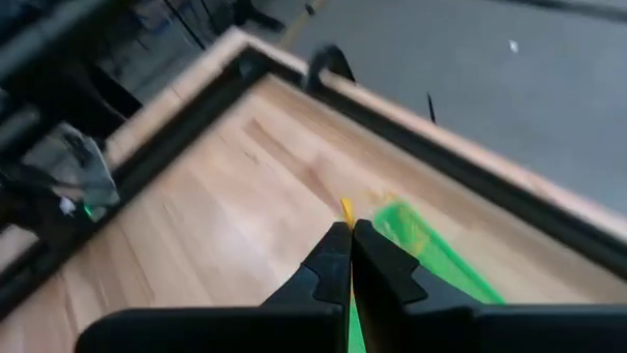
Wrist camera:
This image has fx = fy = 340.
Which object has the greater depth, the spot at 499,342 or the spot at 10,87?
The spot at 10,87
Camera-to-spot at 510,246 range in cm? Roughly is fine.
27 cm
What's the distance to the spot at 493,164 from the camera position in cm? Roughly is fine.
30 cm
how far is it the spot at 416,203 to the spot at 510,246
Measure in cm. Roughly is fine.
9 cm
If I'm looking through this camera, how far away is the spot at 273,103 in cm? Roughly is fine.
48 cm
